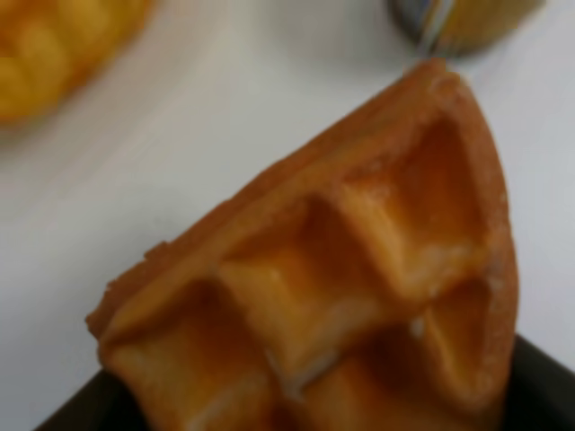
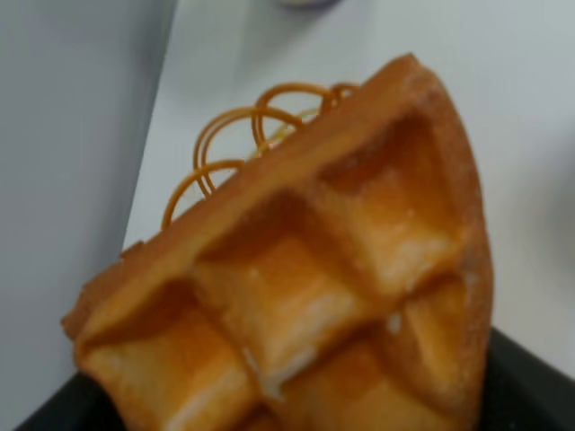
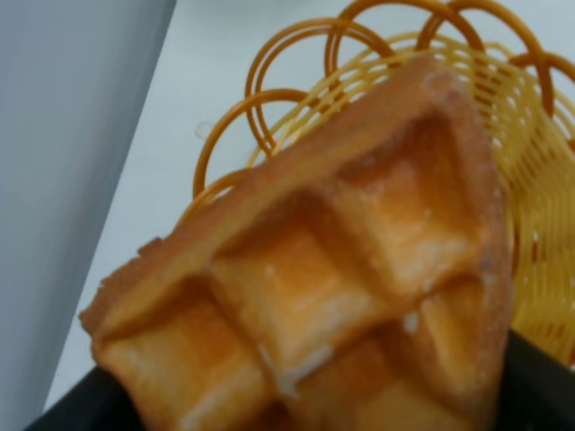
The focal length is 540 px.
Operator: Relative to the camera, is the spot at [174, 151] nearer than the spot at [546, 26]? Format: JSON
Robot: {"value": false}
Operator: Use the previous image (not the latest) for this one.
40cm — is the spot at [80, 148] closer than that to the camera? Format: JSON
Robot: {"value": true}
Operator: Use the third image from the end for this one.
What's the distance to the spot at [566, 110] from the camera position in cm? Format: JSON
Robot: {"value_cm": 22.7}
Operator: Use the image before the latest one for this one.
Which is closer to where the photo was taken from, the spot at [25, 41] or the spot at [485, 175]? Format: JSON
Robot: {"value": "spot at [485, 175]"}
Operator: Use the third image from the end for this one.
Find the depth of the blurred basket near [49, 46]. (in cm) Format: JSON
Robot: {"value_cm": 19.5}
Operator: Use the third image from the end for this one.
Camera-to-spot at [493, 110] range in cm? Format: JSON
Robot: {"value_cm": 22.8}
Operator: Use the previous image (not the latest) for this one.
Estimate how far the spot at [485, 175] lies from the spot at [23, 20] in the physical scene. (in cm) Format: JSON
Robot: {"value_cm": 18.6}
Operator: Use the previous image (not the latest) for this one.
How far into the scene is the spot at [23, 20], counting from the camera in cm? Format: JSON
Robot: {"value_cm": 21.8}
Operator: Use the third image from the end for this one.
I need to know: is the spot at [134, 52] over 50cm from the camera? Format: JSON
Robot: {"value": false}
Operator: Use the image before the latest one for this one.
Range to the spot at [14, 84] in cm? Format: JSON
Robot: {"value_cm": 22.2}
